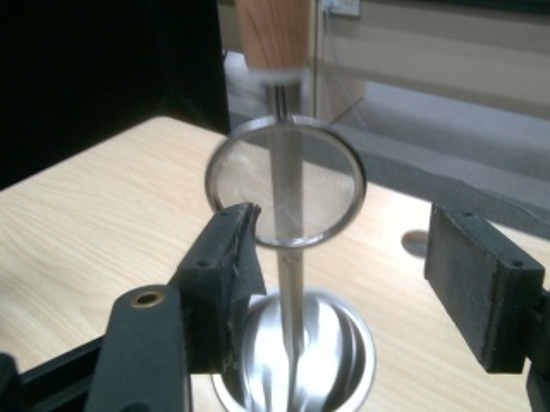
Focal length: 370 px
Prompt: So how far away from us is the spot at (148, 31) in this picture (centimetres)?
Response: approximately 128.1 cm

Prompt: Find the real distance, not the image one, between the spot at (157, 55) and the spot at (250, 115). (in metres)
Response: approximately 0.783 m

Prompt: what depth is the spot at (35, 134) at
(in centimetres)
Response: approximately 109.1 cm

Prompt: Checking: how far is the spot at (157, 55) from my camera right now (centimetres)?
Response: approximately 134.5 cm

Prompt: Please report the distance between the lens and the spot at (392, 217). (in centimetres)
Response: approximately 47.1 cm

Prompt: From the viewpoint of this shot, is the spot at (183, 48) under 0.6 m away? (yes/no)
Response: no

